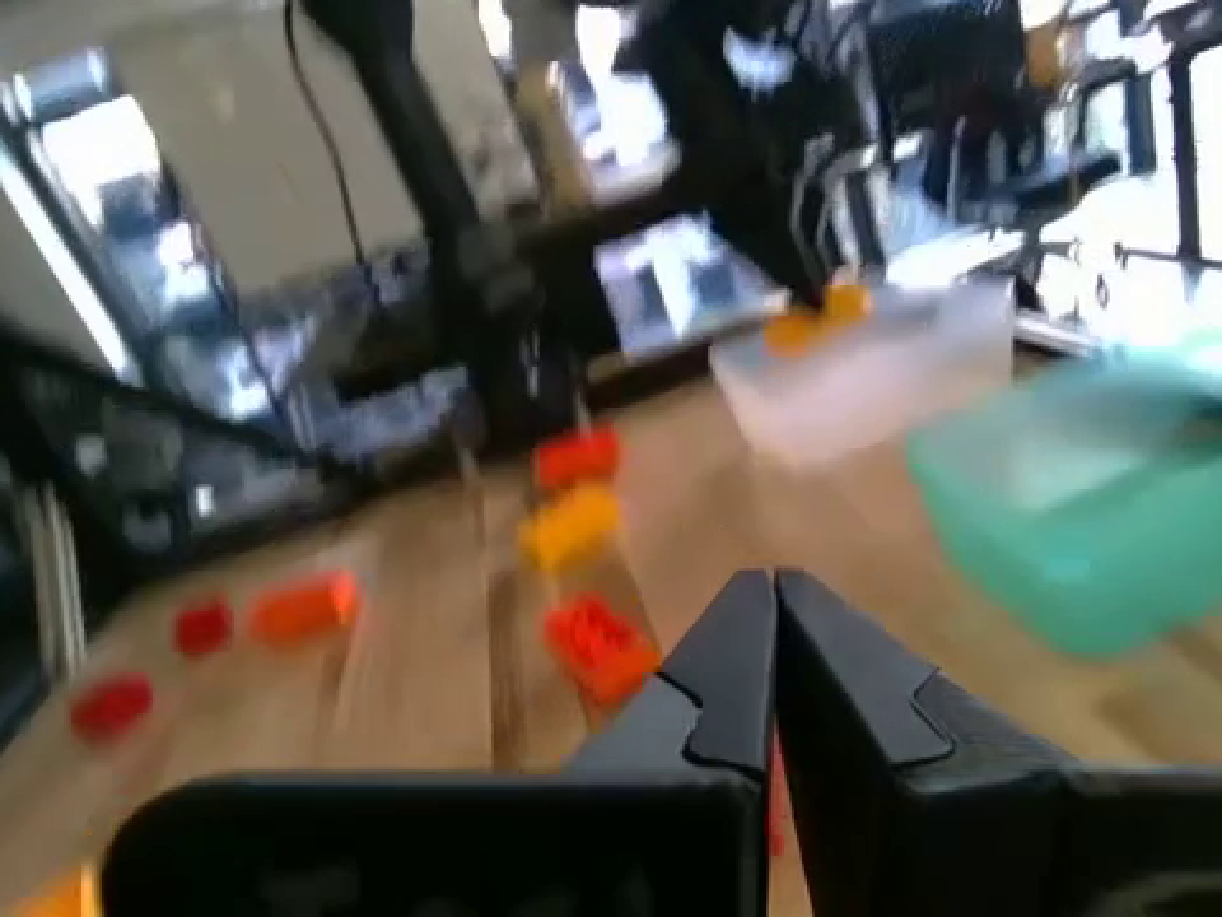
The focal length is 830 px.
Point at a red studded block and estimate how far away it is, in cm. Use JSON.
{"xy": [113, 701], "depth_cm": 48.6}
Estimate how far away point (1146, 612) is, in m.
0.315
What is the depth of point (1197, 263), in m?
3.221
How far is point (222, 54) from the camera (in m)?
2.439
